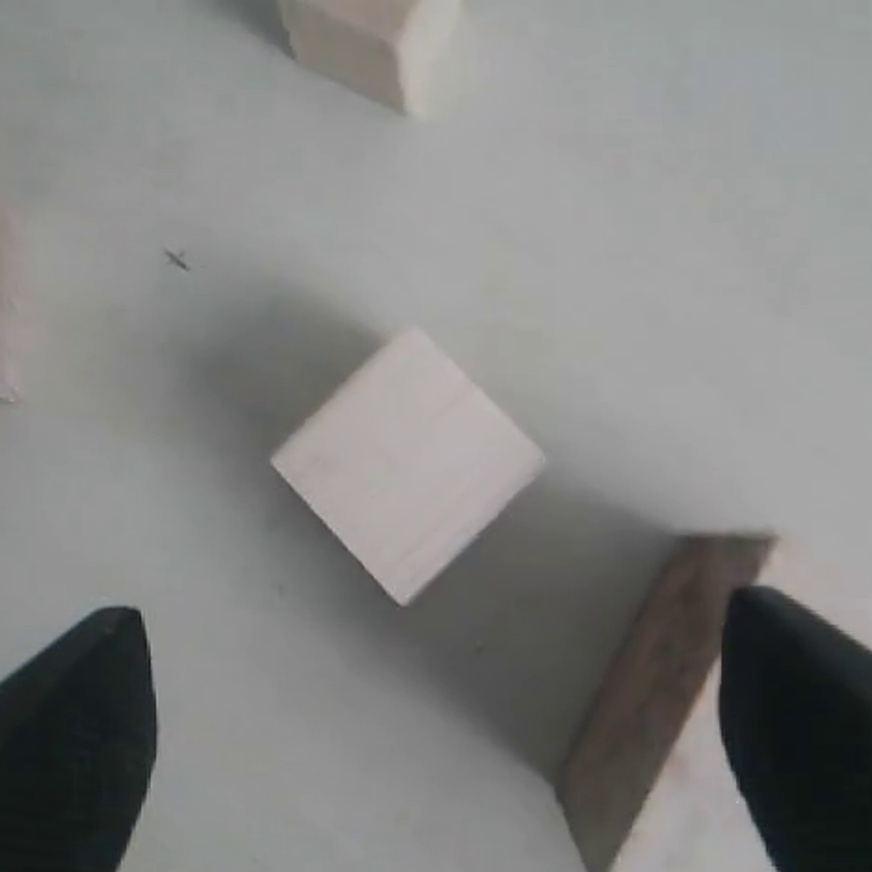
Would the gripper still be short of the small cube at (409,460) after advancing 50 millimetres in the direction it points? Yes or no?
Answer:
yes
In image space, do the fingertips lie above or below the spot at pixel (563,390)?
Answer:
below
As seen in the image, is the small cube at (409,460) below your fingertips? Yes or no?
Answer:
no
